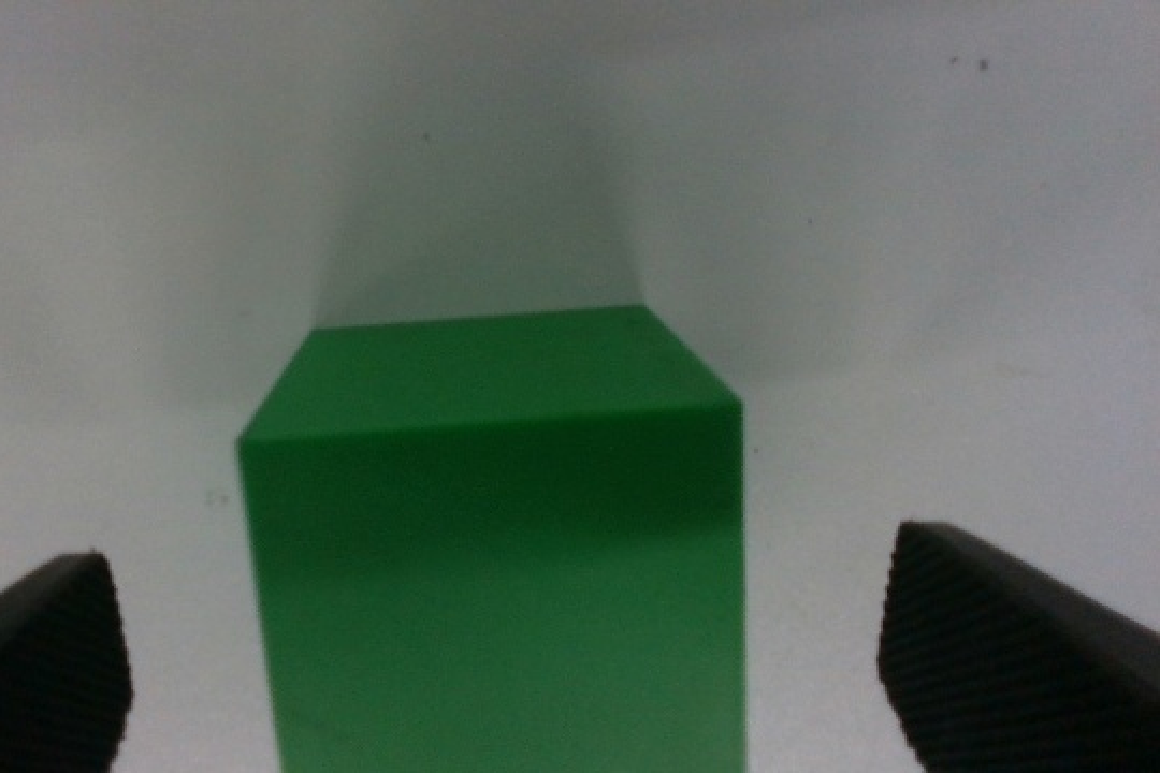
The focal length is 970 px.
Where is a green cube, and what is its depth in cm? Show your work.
Pixel: (488, 458)
Endpoints: (253, 543), (742, 539)
Apparent size = sqrt((742 - 253)**2 + (543 - 539)**2) = 489 px
Actual size ~ 4.8 cm
Distance from the camera = focal length * actual size / apparent size = 970 * 4.8 / 489 = 9.5 cm
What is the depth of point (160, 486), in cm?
14.3
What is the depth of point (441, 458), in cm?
8.9
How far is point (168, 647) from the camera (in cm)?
14.9
